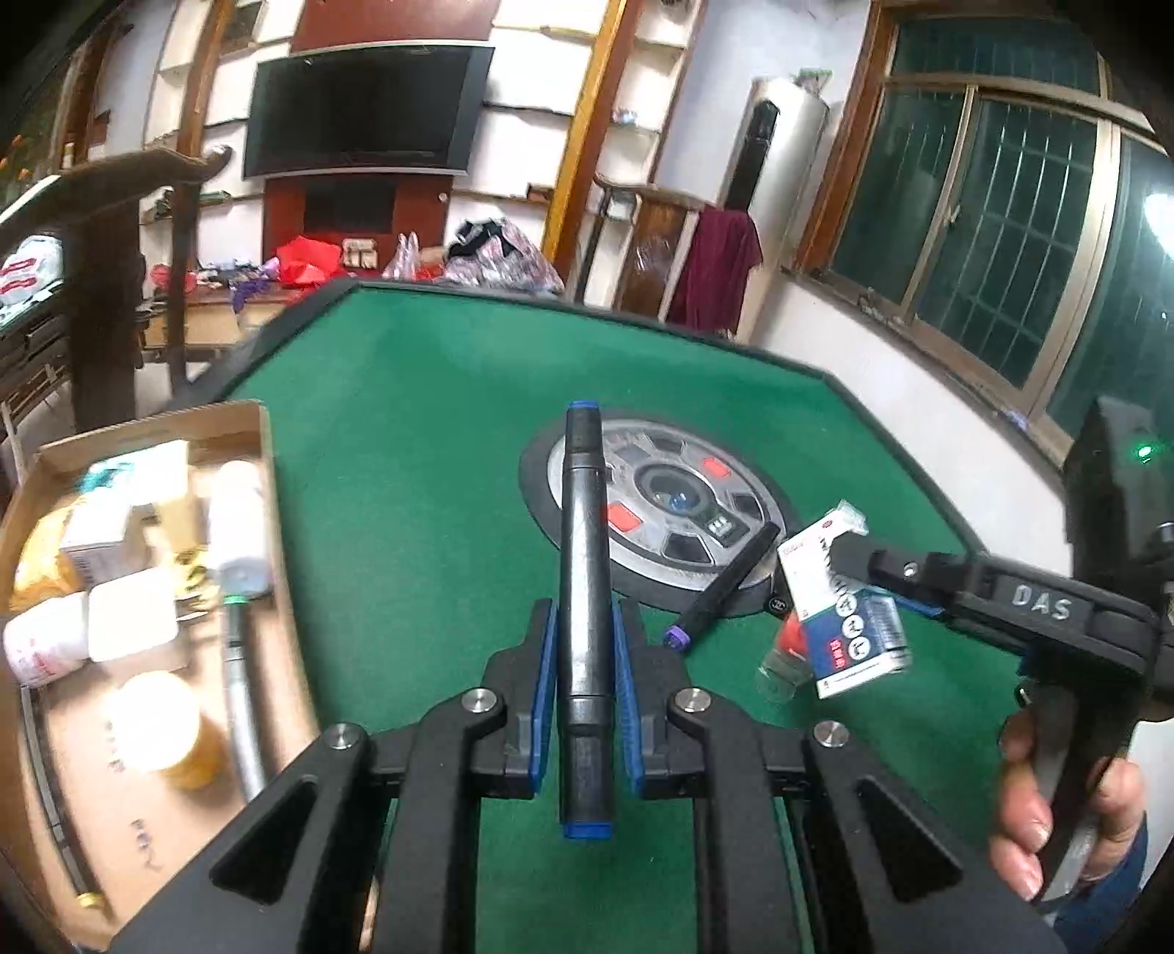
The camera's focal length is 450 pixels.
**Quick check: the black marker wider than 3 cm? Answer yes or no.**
No.

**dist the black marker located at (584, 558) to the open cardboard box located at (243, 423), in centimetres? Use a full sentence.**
Measured in 3D, the distance from the black marker to the open cardboard box is 27.0 cm.

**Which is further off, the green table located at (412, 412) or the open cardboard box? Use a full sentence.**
Between the green table and the open cardboard box, the one lying at greater depth is the green table.

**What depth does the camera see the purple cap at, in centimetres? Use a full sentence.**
In camera coordinates, the purple cap has a depth of 26.6 cm.

